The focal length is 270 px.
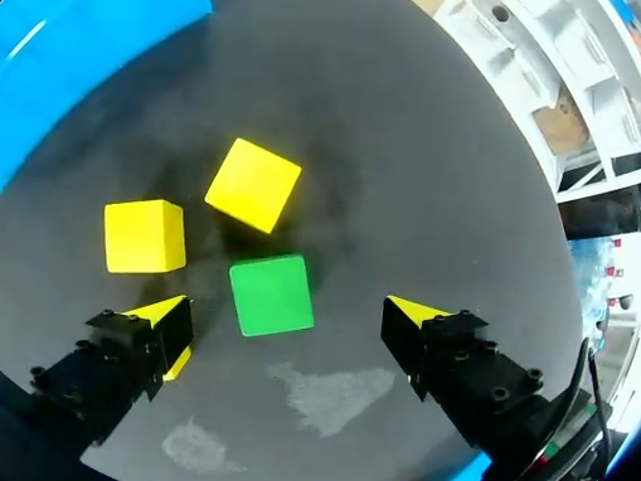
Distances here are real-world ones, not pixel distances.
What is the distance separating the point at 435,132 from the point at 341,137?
0.062 m

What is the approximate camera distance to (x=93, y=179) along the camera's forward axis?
107 millimetres

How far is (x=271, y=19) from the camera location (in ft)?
0.410

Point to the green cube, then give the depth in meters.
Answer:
[271,296], 0.099 meters

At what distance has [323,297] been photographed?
130 mm

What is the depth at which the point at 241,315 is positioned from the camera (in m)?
0.097

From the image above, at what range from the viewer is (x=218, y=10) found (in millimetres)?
118

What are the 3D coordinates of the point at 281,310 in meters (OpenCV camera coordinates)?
(-0.015, 0.027, 0.100)

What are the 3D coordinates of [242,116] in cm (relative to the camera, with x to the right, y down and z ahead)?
(-4.0, -6.4, 12.3)

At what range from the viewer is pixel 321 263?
13.0cm

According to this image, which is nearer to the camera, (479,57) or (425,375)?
(425,375)

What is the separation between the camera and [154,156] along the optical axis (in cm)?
11.5

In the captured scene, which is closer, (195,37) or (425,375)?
(425,375)

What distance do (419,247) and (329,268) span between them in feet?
0.171

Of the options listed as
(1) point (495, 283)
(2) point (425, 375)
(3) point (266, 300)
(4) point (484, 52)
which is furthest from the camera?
(4) point (484, 52)

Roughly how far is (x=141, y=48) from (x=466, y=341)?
0.221m

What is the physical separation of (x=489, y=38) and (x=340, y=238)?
129.8 centimetres

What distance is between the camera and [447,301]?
144mm
